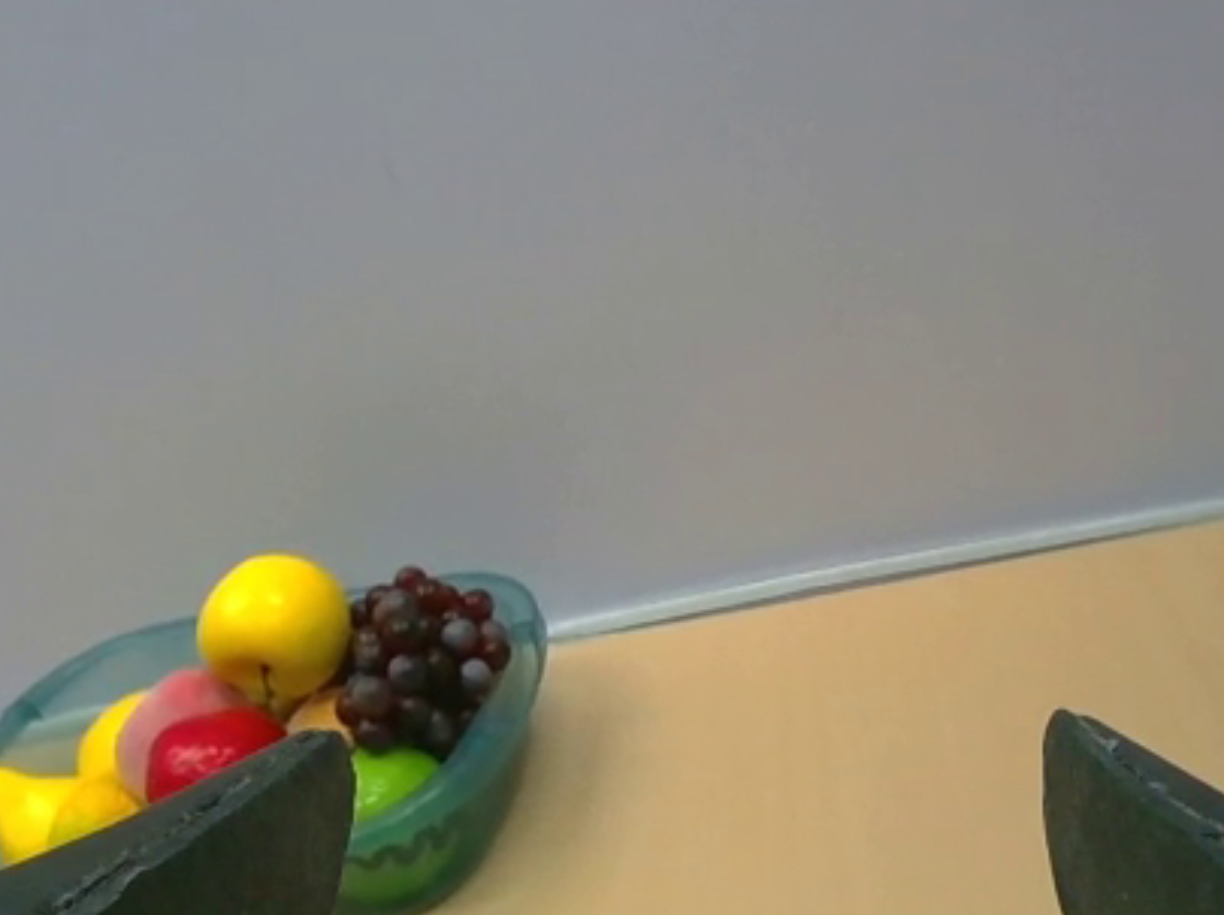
the round yellow fruit at 276,623 measured width (inches):
3
proximity winner the red fruit at 194,750 vs the yellow pear at 13,804:
red fruit
